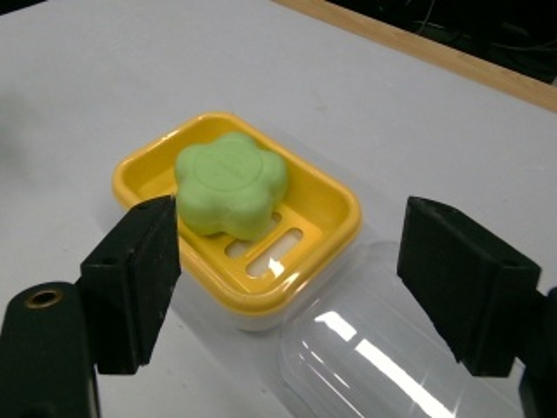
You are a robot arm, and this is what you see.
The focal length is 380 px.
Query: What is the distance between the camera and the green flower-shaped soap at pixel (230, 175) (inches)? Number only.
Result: 8.0
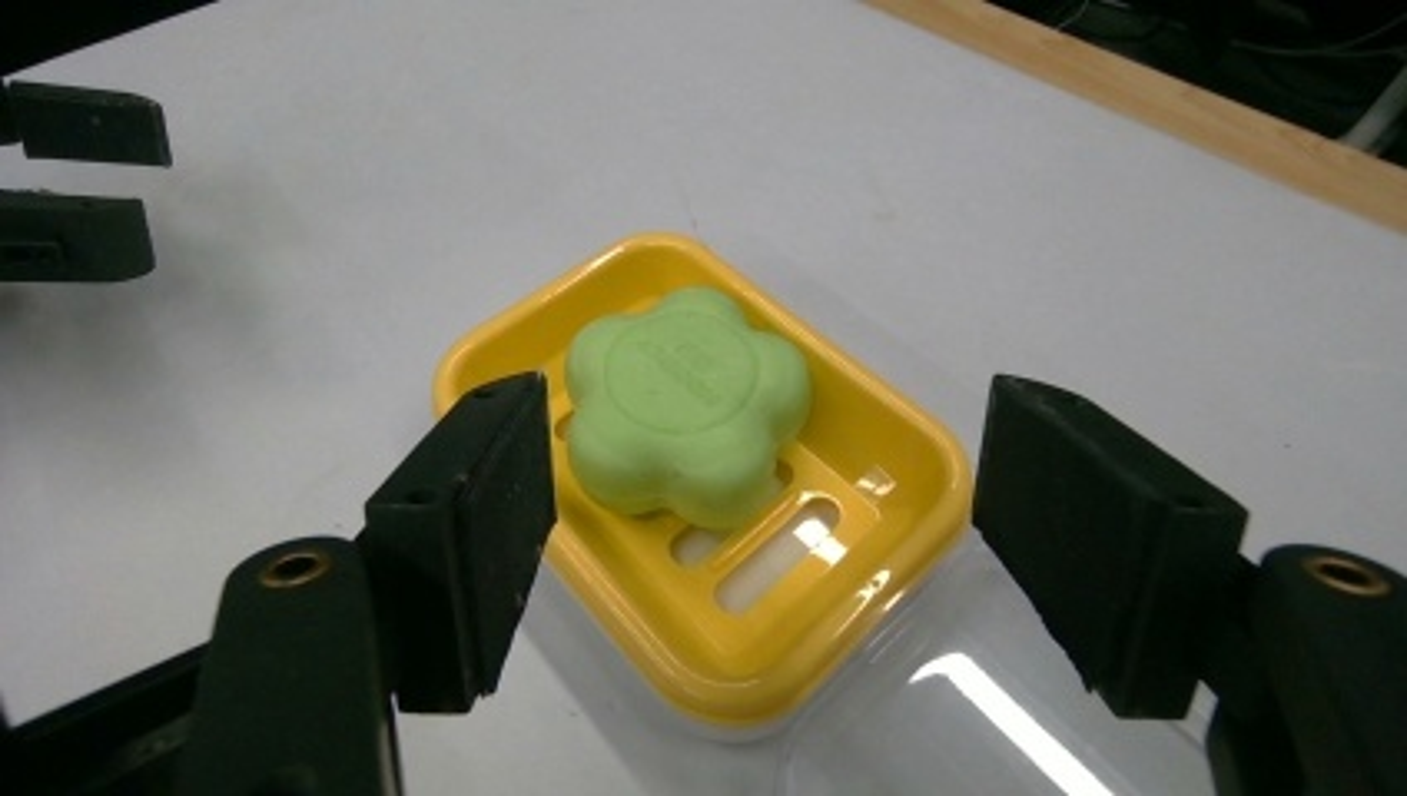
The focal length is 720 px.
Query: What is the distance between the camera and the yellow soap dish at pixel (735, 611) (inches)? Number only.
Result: 7.3
